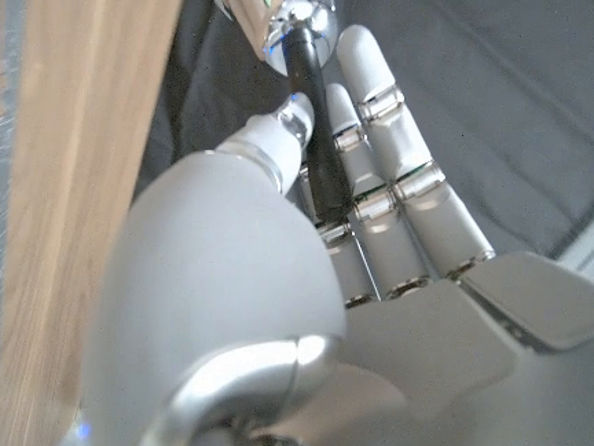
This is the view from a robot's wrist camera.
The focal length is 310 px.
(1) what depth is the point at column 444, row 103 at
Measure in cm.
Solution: 51.8 cm
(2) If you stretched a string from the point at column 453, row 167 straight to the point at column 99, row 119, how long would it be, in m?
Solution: 0.580 m
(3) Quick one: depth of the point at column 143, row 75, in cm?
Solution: 51.9 cm
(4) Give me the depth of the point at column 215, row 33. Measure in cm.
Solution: 54.0 cm
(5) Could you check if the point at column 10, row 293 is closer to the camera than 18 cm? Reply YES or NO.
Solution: NO
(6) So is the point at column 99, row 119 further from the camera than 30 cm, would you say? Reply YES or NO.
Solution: YES
